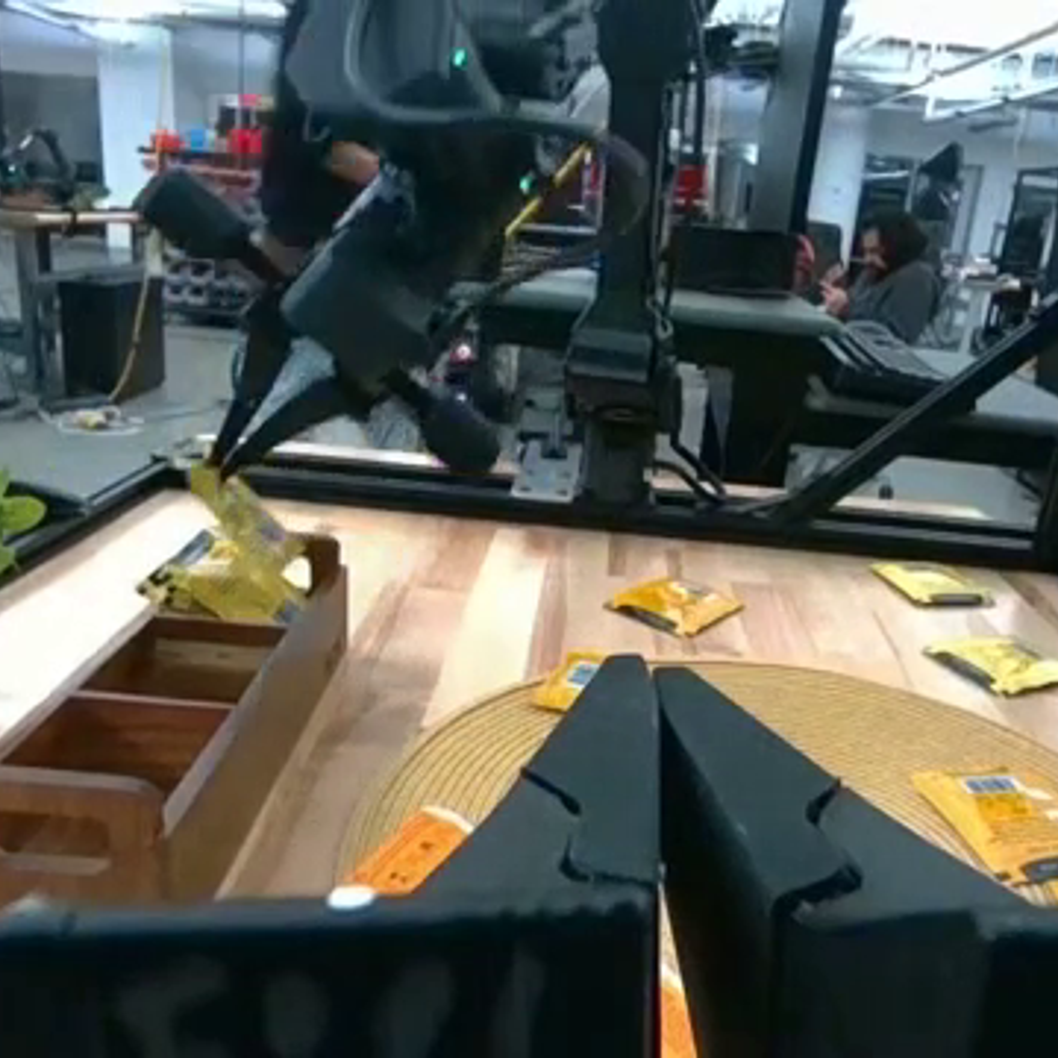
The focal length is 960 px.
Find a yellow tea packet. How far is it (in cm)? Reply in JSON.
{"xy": [674, 603], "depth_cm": 64.7}
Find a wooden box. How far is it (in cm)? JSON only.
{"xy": [101, 812], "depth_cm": 28.8}
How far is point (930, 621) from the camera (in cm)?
65.7
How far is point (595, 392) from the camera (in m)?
0.743
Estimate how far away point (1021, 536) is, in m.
0.788
